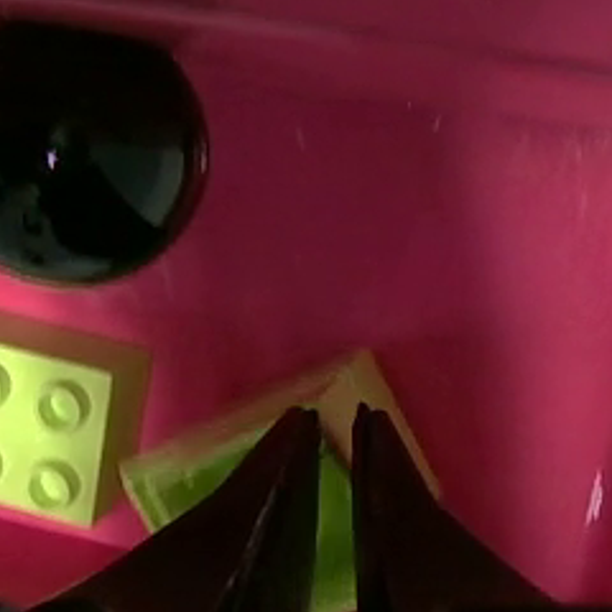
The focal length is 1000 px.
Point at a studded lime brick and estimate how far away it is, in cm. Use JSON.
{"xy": [29, 406], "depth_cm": 18.5}
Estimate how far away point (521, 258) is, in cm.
18.4
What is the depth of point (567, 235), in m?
0.181
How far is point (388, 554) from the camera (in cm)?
9.3
